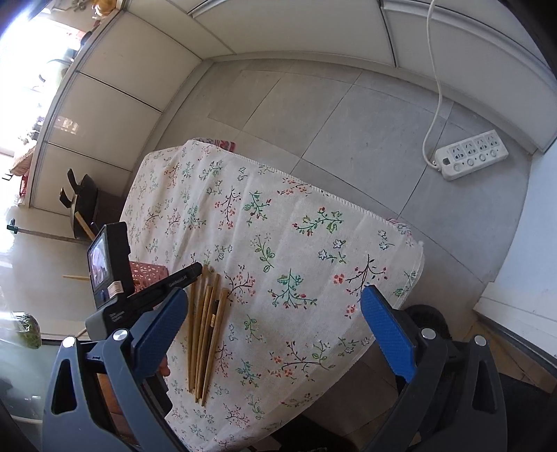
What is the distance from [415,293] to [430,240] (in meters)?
0.115

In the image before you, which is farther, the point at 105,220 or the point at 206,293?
the point at 105,220

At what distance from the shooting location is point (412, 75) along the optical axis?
351mm

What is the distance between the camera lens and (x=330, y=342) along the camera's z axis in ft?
0.616

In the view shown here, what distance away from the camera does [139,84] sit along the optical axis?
0.783 m

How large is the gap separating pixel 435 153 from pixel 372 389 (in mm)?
553

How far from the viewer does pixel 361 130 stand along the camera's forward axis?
0.475 meters

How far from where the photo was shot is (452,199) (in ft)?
1.115

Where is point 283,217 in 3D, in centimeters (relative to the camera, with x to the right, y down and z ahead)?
(1.0, -1.4, 24.2)

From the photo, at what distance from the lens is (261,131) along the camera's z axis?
2.149ft

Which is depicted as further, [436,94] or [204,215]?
[436,94]

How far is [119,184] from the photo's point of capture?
3.449 ft

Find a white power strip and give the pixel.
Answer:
(470,155)

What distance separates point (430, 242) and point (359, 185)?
0.210 meters

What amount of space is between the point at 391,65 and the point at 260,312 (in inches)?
23.90

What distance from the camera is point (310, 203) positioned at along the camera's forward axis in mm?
230

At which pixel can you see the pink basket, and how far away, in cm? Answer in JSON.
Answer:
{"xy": [149, 272], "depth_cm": 32.3}

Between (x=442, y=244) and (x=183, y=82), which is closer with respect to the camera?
(x=442, y=244)

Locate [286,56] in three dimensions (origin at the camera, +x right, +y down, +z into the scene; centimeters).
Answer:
(4.4, -67.2, 63.0)
